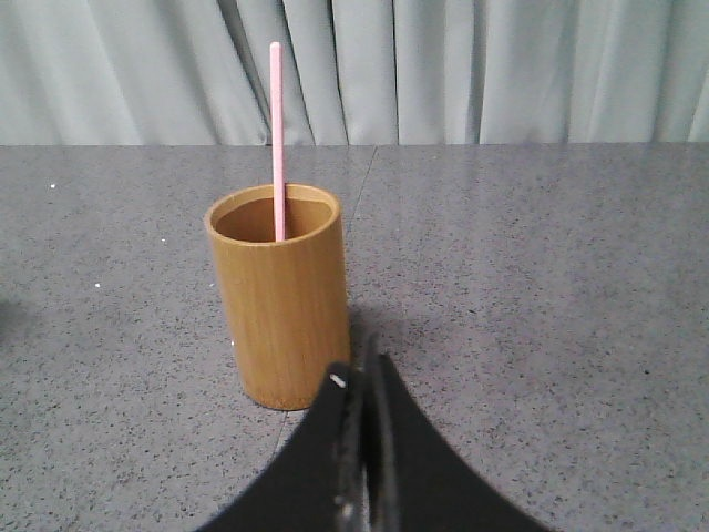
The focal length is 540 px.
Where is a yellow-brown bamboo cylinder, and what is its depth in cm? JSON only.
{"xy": [283, 304], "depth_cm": 31.4}
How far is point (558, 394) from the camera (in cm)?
36.0
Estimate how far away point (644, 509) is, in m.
0.291
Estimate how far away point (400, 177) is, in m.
0.656
